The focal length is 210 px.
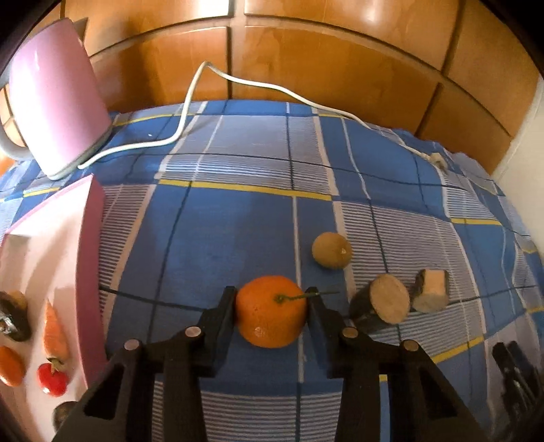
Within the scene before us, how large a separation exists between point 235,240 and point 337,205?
9.8 centimetres

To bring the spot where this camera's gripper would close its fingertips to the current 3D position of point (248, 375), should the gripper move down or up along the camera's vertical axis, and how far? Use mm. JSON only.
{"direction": "down", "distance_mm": 46}

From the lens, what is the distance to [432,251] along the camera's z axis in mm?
168

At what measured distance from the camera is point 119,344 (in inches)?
3.82

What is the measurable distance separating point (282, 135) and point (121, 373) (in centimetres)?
26.7

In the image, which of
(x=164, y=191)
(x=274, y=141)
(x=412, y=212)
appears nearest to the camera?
(x=164, y=191)

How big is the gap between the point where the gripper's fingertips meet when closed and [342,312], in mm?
53

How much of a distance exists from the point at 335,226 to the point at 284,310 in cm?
10.0

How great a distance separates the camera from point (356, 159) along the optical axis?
0.751ft

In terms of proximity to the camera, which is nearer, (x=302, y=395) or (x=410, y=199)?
(x=302, y=395)

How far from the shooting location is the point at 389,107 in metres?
0.294

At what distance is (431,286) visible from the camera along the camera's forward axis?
0.118 meters

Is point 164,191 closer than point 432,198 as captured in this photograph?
Yes

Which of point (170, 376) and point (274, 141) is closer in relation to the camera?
point (170, 376)

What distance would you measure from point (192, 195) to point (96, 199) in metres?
0.095

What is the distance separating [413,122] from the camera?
309 mm

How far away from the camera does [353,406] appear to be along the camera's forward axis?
4.0cm

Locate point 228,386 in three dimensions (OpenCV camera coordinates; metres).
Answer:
(-0.024, 0.086, 0.097)

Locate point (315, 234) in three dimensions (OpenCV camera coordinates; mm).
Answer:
(36, -2, 164)

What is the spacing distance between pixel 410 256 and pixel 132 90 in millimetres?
507

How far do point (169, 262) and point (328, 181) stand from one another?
0.534 feet

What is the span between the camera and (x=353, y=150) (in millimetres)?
235

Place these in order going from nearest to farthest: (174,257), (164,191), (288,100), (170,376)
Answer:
(170,376) → (174,257) → (164,191) → (288,100)

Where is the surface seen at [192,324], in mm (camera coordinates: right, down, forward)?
(-48, 54, 115)

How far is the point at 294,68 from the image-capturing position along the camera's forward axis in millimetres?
259

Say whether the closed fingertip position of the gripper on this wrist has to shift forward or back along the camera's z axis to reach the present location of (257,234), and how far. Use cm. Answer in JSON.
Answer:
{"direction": "forward", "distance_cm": 2.7}

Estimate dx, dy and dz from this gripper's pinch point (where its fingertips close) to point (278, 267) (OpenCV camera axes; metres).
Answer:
(0.006, -0.014, 0.014)
